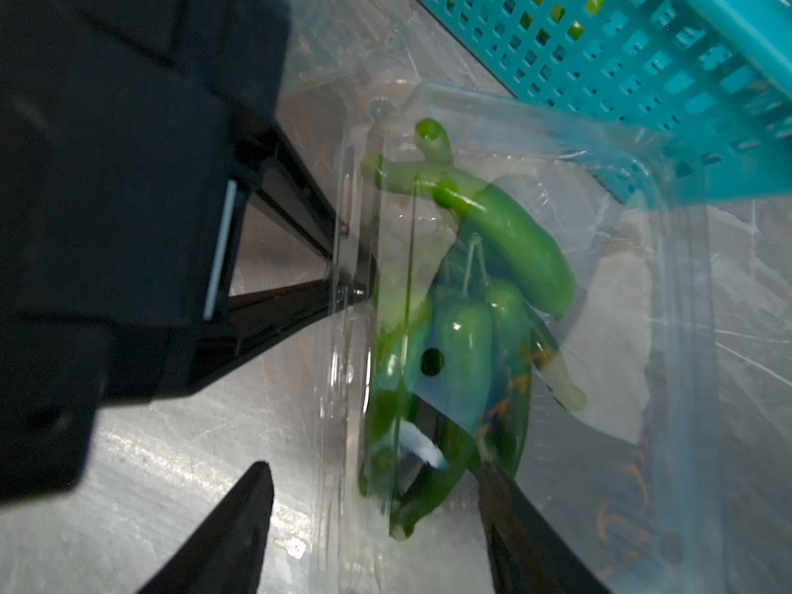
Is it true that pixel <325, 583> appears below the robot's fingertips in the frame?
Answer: yes
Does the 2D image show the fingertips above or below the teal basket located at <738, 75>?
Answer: below
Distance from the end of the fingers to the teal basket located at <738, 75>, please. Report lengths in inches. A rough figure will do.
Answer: 7
